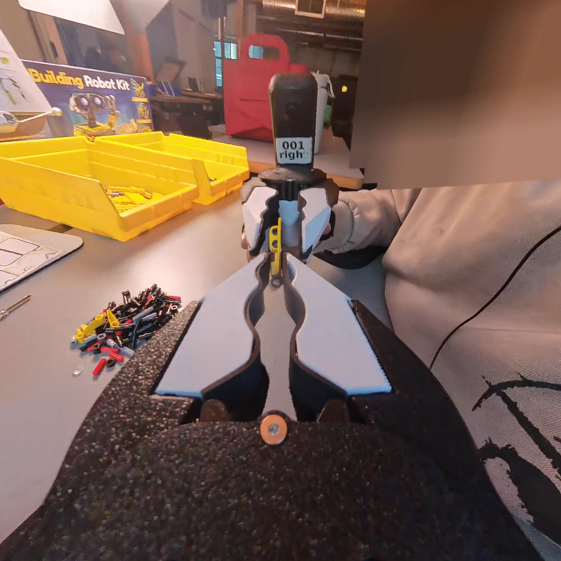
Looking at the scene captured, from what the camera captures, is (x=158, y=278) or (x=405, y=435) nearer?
(x=405, y=435)

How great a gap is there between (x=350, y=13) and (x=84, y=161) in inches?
264.02

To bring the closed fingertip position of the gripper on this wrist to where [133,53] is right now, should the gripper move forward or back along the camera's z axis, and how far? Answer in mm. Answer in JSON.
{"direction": "forward", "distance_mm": 425}

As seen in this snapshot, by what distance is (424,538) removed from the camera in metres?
0.038

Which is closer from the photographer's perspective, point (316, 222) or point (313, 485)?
point (313, 485)

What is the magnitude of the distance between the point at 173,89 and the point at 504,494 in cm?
367.3

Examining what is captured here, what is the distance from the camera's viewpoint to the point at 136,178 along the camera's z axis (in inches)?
21.19

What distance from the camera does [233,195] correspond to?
2.070 ft

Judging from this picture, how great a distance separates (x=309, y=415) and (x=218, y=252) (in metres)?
0.292

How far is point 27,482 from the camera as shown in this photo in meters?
0.156

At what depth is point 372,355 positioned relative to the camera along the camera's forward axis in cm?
7.4

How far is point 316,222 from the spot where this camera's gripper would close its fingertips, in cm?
5.2

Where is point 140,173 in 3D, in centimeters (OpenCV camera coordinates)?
(-31.5, -24.2, 53.0)

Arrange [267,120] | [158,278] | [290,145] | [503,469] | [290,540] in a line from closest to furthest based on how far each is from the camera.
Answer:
[290,540], [503,469], [290,145], [158,278], [267,120]

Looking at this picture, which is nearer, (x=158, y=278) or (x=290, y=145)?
(x=290, y=145)

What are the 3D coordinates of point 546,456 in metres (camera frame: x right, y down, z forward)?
(0.156, 0.104, 0.138)

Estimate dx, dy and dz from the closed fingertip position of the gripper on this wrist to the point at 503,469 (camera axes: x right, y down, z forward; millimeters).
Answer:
(145, 138, 1)

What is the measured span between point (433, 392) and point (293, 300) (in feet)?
0.194

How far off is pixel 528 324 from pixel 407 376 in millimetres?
160

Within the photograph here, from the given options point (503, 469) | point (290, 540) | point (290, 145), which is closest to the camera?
point (290, 540)

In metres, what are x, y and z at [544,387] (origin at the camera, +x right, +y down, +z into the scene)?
(0.161, 0.065, 0.144)

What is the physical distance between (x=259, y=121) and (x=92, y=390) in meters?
1.069

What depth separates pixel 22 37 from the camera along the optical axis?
43.5 cm

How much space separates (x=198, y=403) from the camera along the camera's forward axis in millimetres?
62

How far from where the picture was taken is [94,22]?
1.673 ft

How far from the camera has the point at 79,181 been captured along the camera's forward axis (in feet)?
1.093

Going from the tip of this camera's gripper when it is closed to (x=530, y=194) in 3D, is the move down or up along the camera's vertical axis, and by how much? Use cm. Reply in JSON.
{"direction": "up", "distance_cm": 4.8}
